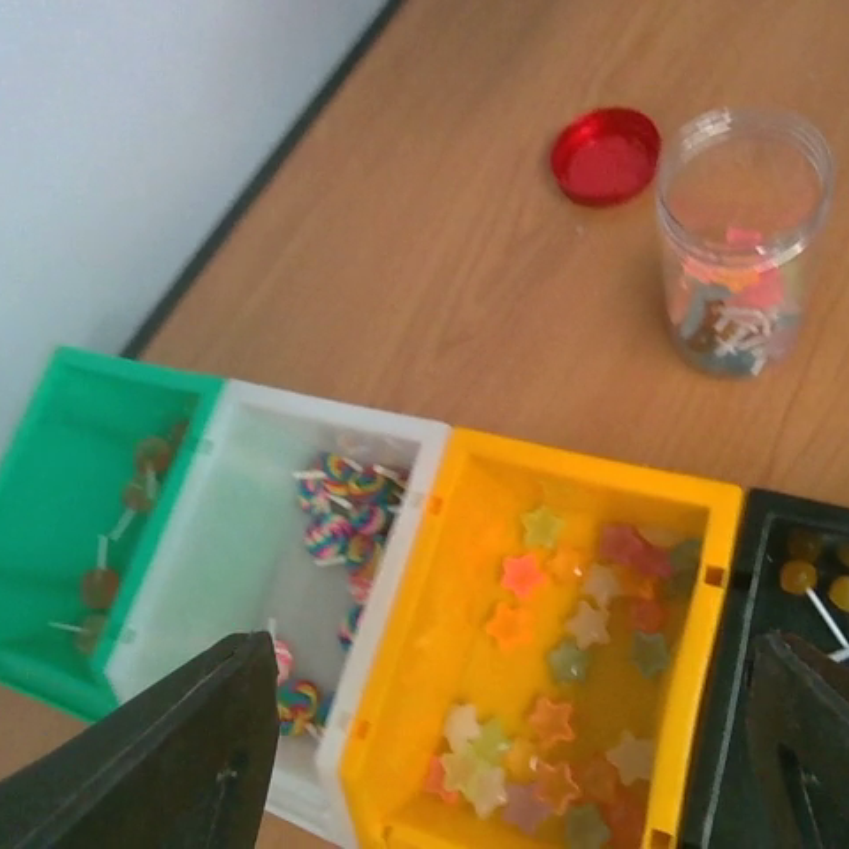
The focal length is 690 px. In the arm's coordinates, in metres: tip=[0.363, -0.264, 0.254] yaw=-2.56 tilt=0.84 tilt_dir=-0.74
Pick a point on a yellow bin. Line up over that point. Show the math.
Yellow bin: pixel (457, 658)
Where the gripper would land: (652, 694)
Gap right in the image ~ -0.087 m
Gap up in the image ~ 0.017 m
Image right, in the arm's axes = (cos(yaw), sin(yaw)) = (cos(-2.56), sin(-2.56)) = (-0.836, -0.549)
Image up, in the arm's axes = (-sin(yaw), cos(yaw)) = (0.549, -0.836)
Move = gap right * image right + gap up * image up = -0.087 * (-0.836, -0.549) + 0.017 * (0.549, -0.836) = (0.082, 0.034) m
Goal = tip + move = (0.363, -0.264) + (0.082, 0.034) = (0.445, -0.230) m
Distance to move = sqrt(0.082**2 + 0.034**2) = 0.089 m
Lined up before moving (within 0.02 m)? 0.089 >= 0.02, so no
